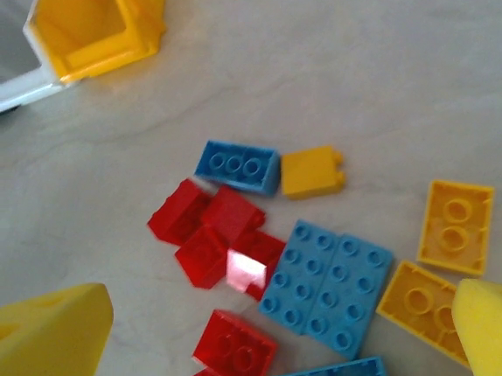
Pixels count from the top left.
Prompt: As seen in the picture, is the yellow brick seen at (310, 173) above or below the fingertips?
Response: above

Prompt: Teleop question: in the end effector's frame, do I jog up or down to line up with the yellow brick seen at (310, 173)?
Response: down

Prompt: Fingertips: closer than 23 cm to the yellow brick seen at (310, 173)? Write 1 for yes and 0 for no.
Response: 1

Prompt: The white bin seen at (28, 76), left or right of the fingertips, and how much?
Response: left 29.3 cm

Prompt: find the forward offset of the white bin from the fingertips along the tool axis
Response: 33.7 cm

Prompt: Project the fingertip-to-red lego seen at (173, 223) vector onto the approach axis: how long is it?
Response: 14.0 cm

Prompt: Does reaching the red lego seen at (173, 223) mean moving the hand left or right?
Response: left

